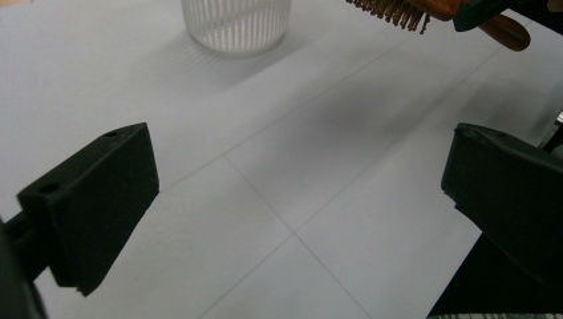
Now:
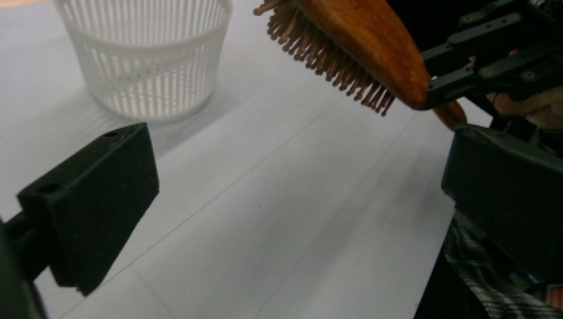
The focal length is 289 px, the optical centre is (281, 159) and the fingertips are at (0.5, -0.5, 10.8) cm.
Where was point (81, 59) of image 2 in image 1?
[183, 6]
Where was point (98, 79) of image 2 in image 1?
[195, 22]
